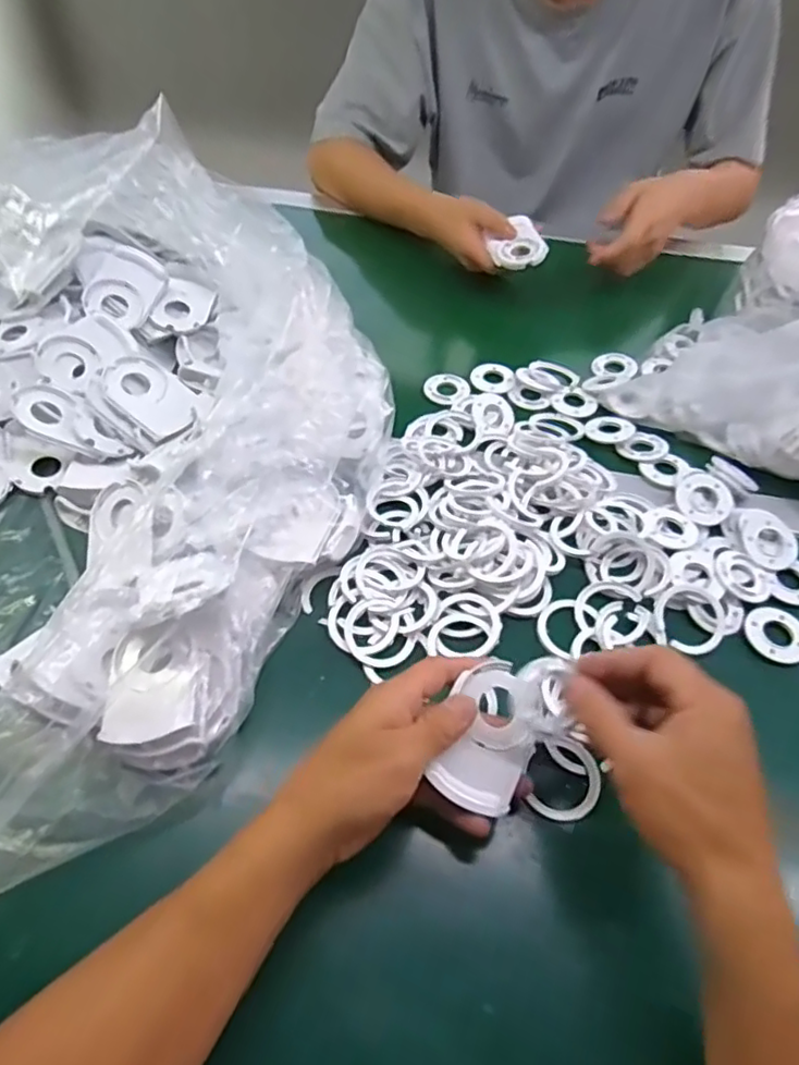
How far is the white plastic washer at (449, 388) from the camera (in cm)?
64.5
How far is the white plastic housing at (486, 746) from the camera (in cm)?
38.4
